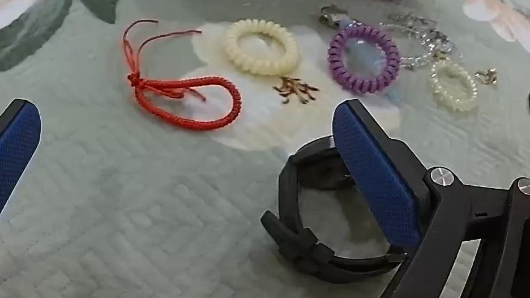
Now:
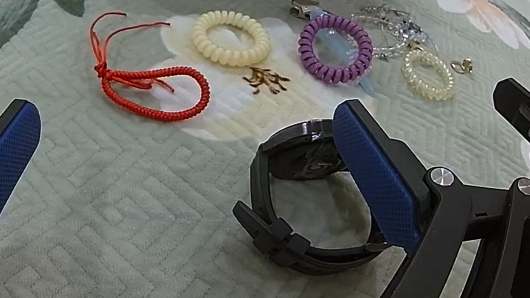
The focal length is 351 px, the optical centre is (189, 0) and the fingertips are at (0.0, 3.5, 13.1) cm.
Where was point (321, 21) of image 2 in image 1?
[350, 31]
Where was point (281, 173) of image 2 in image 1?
[308, 183]
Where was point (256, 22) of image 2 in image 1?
[286, 31]
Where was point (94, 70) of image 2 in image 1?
[127, 79]
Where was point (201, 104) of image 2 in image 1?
[232, 114]
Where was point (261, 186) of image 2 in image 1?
[290, 196]
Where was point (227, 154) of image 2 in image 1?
[256, 164]
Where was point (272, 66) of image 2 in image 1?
[301, 75]
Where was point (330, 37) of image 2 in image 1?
[359, 47]
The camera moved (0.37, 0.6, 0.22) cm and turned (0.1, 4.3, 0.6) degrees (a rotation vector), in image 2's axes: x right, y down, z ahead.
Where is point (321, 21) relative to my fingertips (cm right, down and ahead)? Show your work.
In image 1: (350, 31)
Lens distortion: too large to triangulate
Estimated depth ≈ 23.8 cm
Right of the camera ≈ 9.5 cm
Down from the camera ≈ 1.5 cm
From the fingertips = (right, down, depth) - fingertips = (9.5, 1.5, 23.8) - (0.0, 3.5, 13.1) = (9.5, -2.0, 10.7) cm
Between the fingers? no
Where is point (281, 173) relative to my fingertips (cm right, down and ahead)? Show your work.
In image 1: (308, 183)
Lens distortion: too large to triangulate
Estimated depth ≈ 14.1 cm
Right of the camera ≈ 4.2 cm
Down from the camera ≈ 7.8 cm
From the fingertips = (right, down, depth) - fingertips = (4.2, 7.8, 14.1) - (0.0, 3.5, 13.1) = (4.2, 4.3, 1.0) cm
Between the fingers? no
